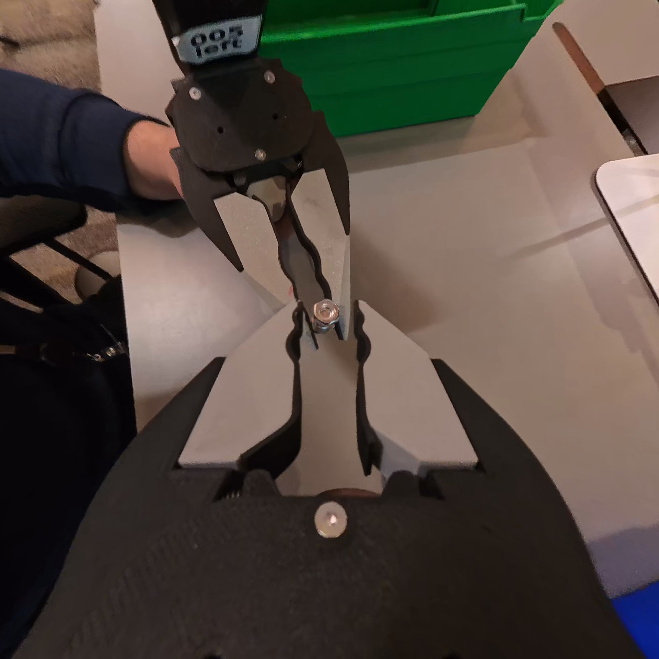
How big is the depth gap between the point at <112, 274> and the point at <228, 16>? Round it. 93cm
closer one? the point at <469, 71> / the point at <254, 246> The point at <254, 246>
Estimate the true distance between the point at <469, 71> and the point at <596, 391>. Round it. 33cm
